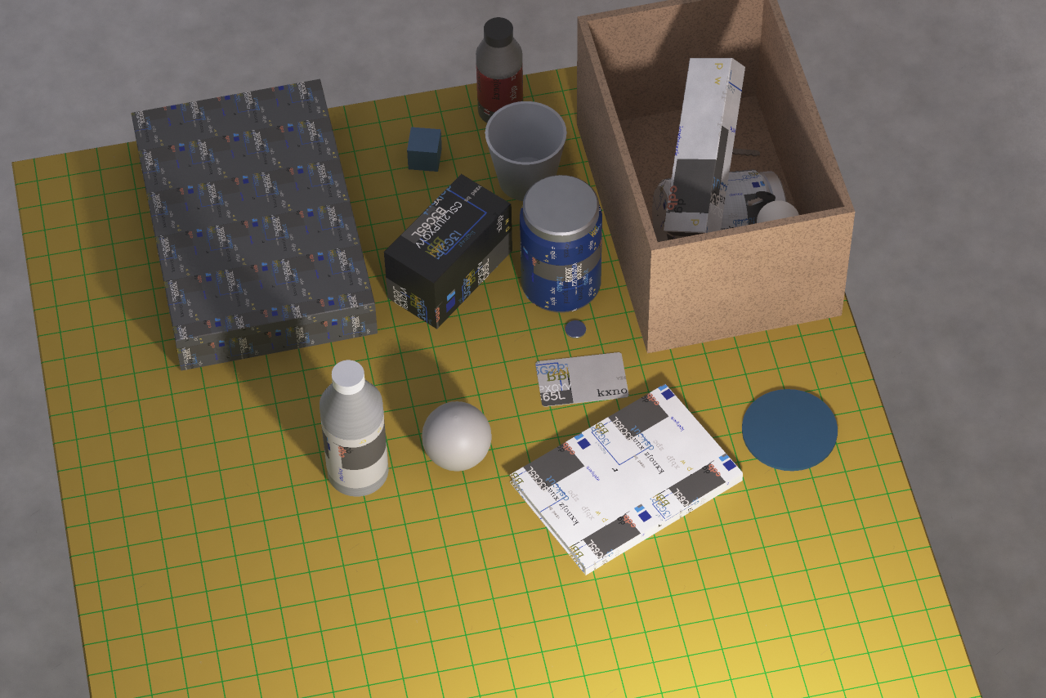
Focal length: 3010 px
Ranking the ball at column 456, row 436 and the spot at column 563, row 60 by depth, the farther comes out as the spot at column 563, row 60.
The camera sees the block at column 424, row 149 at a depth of 3.09 metres.
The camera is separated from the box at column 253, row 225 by 3.01 metres.
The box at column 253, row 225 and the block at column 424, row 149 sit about 0.20 metres from each other.
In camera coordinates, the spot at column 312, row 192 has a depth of 3.04 metres.
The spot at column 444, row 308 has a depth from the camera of 2.99 metres.
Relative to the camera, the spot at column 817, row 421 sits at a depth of 2.93 metres.
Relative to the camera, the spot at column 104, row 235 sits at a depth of 3.07 metres.
